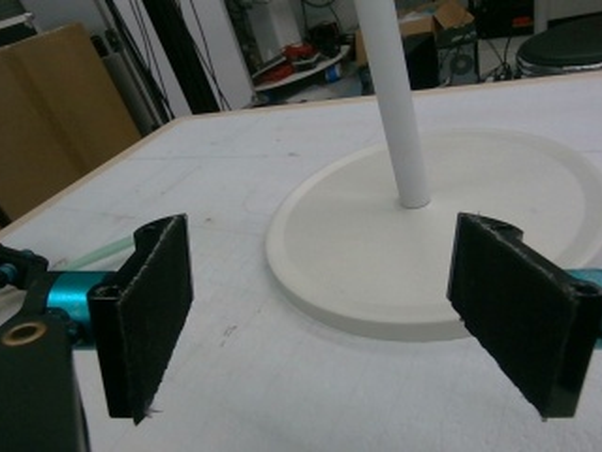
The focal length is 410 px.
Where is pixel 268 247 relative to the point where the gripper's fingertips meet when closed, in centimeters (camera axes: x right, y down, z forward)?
(-2.5, 0.8, 16.5)

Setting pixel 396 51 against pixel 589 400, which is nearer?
pixel 589 400

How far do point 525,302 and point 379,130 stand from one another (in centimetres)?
34.8

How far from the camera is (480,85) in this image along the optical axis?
1.388 ft

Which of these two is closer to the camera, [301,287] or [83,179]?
[301,287]

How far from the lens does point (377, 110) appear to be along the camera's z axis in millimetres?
457

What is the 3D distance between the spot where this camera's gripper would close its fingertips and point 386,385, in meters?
0.10

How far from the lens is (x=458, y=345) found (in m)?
0.19

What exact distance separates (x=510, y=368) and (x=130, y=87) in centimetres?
235.7

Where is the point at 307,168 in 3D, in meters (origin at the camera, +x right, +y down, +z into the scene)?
(0.006, -0.054, 0.388)

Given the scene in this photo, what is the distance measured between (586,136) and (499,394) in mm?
219

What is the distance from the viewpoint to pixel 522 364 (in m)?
0.08

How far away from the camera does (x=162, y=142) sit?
620 millimetres

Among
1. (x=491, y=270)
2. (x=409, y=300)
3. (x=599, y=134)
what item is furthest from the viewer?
(x=599, y=134)

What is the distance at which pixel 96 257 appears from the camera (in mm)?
363

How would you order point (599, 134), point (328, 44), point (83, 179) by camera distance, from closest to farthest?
point (599, 134), point (83, 179), point (328, 44)

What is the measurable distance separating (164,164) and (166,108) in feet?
3.55

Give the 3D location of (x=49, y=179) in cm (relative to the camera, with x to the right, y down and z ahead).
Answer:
(-112.4, -20.6, 176.0)

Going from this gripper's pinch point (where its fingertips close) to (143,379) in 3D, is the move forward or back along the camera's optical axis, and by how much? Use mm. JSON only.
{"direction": "back", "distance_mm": 38}

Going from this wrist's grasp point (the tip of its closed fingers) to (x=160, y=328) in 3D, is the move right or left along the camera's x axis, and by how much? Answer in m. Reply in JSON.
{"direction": "left", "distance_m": 0.032}

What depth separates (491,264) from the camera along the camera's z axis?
0.293 feet

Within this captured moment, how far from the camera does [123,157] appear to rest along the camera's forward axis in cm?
62.1

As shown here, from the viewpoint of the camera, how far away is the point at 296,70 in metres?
2.82

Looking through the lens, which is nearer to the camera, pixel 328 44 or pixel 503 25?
pixel 503 25

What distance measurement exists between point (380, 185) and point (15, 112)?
6.184 ft

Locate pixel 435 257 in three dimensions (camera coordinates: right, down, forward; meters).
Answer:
(0.071, 0.017, 0.222)

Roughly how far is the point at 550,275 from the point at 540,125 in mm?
303
